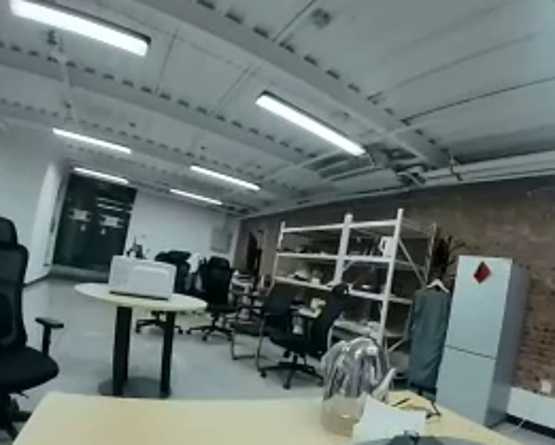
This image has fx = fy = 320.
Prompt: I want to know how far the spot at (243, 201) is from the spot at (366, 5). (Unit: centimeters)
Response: 443.6cm

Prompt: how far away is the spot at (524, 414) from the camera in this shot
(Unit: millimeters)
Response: 1896mm

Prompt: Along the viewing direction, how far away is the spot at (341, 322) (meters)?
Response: 3.818m

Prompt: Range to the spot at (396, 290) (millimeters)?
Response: 3727mm

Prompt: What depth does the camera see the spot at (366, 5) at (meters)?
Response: 1.954m

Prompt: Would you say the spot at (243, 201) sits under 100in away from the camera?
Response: no

